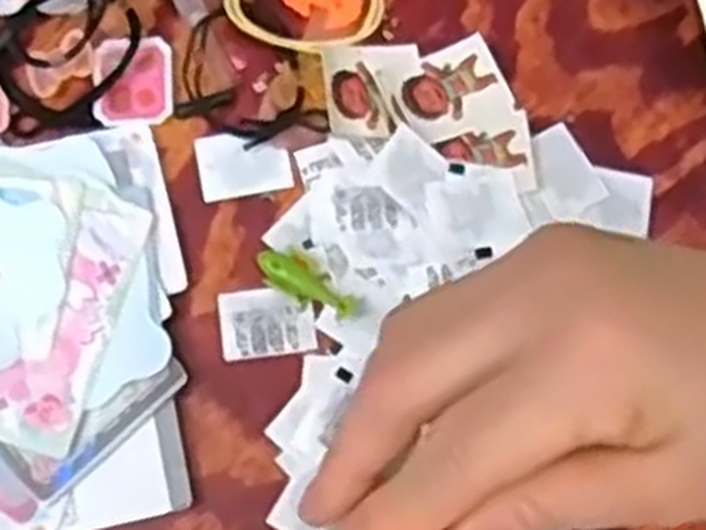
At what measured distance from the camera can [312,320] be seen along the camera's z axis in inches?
15.44

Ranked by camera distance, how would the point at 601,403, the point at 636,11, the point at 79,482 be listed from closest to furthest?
the point at 601,403
the point at 79,482
the point at 636,11

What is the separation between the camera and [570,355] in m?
0.253

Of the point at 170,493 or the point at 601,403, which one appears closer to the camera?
the point at 601,403

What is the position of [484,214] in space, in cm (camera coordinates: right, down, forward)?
(4.5, -1.8, 39.0)

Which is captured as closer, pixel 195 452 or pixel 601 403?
pixel 601 403

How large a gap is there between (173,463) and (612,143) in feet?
0.623

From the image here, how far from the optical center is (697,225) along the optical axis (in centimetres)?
40.3

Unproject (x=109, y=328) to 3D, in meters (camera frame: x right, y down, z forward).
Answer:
(-0.082, 0.021, 0.378)

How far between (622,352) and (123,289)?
0.623 ft

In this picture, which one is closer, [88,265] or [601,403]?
[601,403]

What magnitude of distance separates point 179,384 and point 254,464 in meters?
0.037

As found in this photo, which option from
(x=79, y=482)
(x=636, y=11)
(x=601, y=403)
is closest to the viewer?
(x=601, y=403)

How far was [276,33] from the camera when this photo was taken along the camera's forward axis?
15.80 inches

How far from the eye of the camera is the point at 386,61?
1.323 ft

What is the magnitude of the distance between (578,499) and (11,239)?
20.8 centimetres

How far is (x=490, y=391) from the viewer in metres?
0.260

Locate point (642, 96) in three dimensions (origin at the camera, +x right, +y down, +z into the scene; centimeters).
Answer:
(10.4, -6.1, 40.8)

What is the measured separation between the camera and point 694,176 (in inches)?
16.01

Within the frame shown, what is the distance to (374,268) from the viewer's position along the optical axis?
393 millimetres

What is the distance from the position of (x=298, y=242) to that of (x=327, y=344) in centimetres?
3.7

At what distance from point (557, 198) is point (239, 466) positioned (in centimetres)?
14.4

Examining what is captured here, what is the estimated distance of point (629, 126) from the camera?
0.406 m
